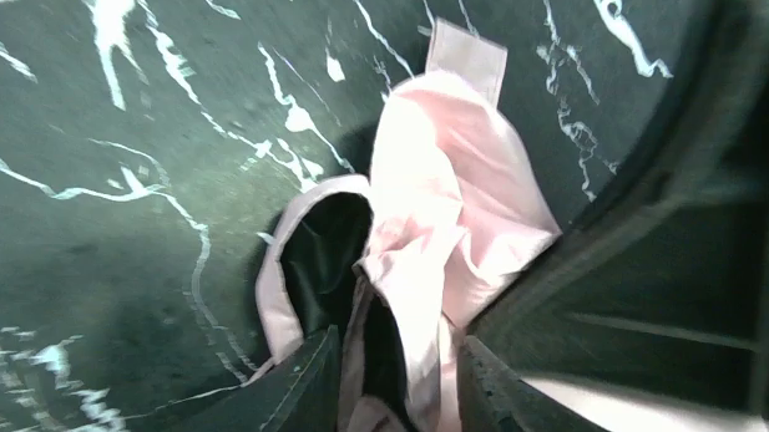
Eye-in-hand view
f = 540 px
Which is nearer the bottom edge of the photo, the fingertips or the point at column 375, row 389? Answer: the point at column 375, row 389
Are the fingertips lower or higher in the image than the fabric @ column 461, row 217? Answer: lower
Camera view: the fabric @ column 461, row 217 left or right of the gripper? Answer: right
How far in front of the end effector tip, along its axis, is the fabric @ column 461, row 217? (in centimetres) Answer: 3.5
